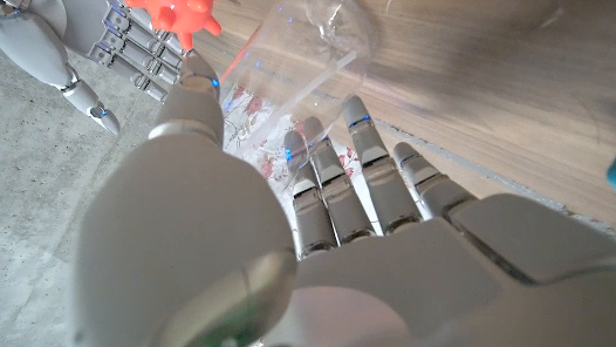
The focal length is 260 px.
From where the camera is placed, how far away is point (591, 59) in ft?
0.281

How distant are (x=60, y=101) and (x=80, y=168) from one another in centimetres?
17.5

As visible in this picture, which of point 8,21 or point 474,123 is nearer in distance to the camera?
point 474,123

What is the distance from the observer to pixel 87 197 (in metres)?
0.758

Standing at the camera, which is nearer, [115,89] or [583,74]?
[583,74]

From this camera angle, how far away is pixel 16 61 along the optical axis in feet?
0.771

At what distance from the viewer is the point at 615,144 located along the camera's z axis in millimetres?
111

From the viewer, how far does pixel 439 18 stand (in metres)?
0.108

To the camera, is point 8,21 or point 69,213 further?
point 69,213

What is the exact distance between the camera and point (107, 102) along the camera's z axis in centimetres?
68.9

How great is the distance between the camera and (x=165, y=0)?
177 millimetres

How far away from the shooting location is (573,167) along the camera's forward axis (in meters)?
0.142

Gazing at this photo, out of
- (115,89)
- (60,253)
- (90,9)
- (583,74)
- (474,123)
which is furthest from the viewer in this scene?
(60,253)

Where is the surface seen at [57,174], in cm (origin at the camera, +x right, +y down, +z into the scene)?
(-66.5, 0.2, 68.5)

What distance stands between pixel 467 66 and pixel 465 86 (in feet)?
0.052

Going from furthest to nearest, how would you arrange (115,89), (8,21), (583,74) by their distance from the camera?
(115,89)
(8,21)
(583,74)

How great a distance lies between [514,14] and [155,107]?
878 millimetres

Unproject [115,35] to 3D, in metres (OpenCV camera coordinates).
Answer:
(-0.210, -0.138, 0.284)

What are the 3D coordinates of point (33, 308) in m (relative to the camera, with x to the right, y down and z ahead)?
(-0.851, 0.386, 0.792)

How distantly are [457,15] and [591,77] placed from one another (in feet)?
0.159

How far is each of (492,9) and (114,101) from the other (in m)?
0.854

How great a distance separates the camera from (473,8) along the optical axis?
9.5 centimetres

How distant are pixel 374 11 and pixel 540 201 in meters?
0.195
